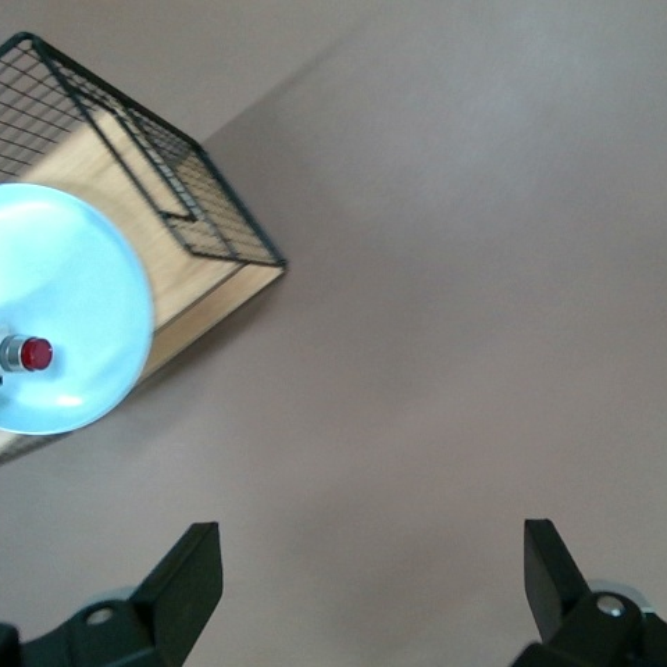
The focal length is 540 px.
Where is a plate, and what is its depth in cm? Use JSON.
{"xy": [47, 267], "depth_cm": 39.8}
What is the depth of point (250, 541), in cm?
59.9
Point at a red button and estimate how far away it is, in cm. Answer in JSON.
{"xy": [35, 355], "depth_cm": 39.8}
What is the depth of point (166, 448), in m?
0.589
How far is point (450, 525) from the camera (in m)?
0.591
